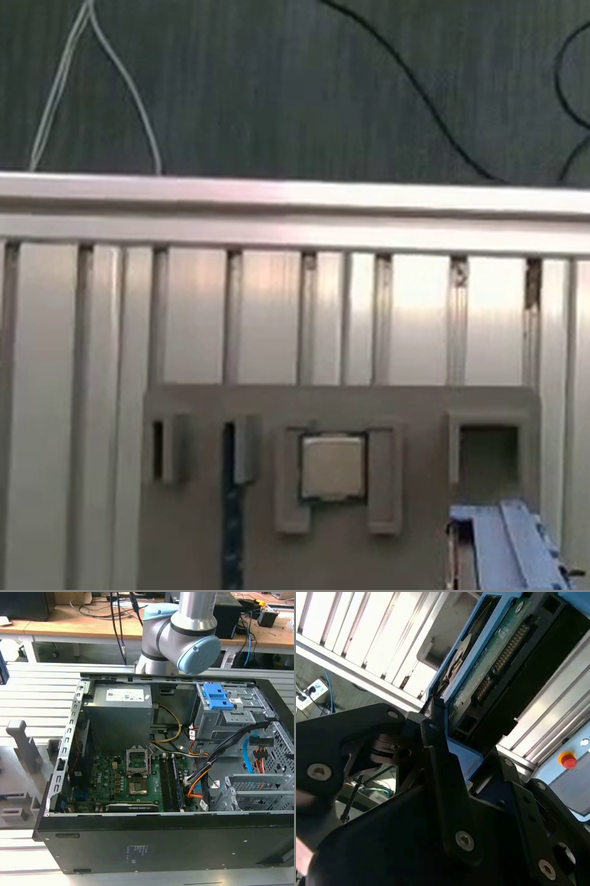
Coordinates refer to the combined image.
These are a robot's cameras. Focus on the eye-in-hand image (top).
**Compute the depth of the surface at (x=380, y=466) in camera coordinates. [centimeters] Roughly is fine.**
Roughly 46 centimeters from the viewpoint.

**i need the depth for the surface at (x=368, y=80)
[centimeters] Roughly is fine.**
I'd say 137 centimeters.

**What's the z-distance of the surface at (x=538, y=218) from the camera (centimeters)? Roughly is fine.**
Its depth is about 47 centimeters.

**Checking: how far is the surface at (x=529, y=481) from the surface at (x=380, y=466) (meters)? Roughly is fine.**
About 0.08 meters, straight-line.

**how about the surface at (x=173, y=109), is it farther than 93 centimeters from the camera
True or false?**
True.

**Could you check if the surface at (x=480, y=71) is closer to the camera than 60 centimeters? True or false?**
False.

